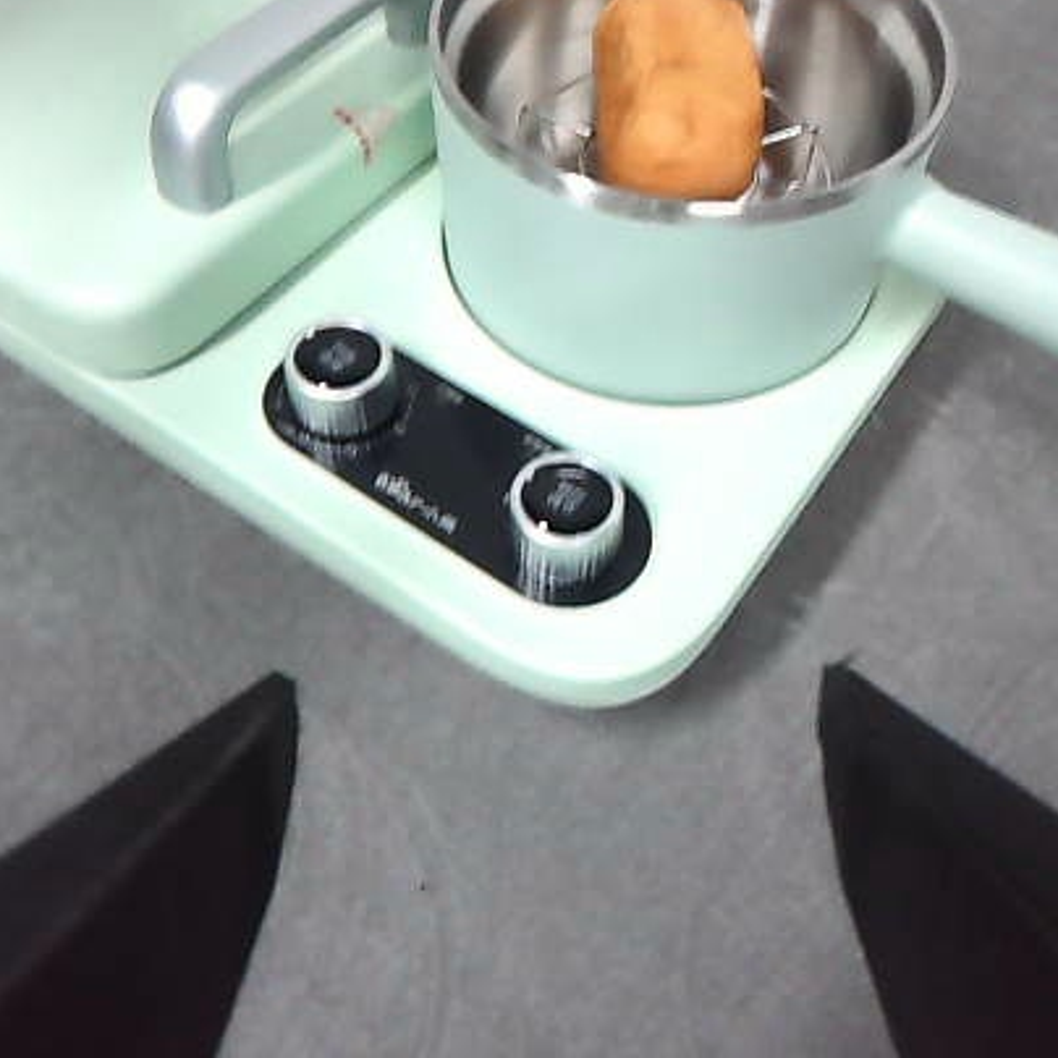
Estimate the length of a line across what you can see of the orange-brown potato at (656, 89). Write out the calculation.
Physical span ~ 5.1 cm
Edges: (595, 89), (760, 89)
Span in the image = 760 - 595 = 165 px
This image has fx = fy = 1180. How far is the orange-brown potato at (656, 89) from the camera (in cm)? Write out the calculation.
Distance = focal length * physical span / span in the image = 1180 * 5.1 / 165 = 36.5 cm
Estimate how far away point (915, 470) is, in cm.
43.2
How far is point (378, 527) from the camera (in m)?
0.34
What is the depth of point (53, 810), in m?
0.35
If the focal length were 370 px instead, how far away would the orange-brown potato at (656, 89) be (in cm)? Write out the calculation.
Distance = focal length * physical span / span in the image = 370 * 5.1 / 165 = 11.4 cm
